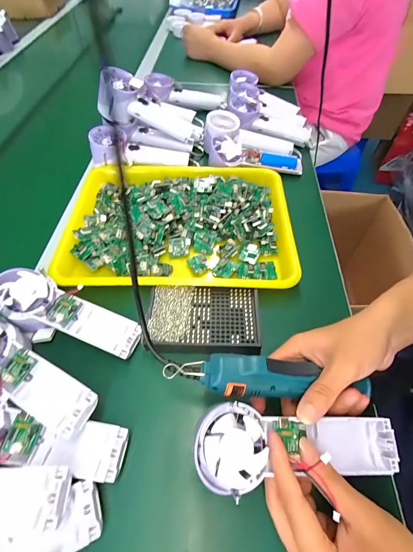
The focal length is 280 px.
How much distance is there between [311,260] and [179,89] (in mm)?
475

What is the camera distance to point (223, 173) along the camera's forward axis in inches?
19.55

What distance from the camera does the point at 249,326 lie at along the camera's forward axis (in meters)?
0.348

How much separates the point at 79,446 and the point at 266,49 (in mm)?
891

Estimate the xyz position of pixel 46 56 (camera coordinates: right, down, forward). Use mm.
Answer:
(-652, -894, 1149)

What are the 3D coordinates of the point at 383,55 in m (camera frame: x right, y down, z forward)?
(0.497, -0.615, 0.774)

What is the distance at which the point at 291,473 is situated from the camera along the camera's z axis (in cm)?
22.1

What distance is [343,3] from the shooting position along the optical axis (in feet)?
1.982

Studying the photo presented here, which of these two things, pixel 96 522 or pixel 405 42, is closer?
pixel 96 522

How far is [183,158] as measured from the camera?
1.733ft

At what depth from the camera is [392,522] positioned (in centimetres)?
21.0

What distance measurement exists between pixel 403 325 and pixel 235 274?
0.199 m

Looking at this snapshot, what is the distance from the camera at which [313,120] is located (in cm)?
87.9

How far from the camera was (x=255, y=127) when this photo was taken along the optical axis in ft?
1.843

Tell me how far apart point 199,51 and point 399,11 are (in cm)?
52.8

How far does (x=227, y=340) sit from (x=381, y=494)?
0.647ft

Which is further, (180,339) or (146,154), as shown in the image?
(146,154)

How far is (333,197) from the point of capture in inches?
37.87

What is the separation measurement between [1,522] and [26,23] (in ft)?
4.577

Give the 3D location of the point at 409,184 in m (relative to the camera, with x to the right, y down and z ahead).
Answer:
(0.951, -0.429, 1.308)

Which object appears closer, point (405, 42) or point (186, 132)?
point (186, 132)

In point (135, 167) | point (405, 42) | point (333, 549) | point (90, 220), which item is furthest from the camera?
point (405, 42)

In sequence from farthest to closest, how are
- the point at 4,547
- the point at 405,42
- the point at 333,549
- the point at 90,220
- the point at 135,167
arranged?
the point at 405,42
the point at 135,167
the point at 90,220
the point at 4,547
the point at 333,549
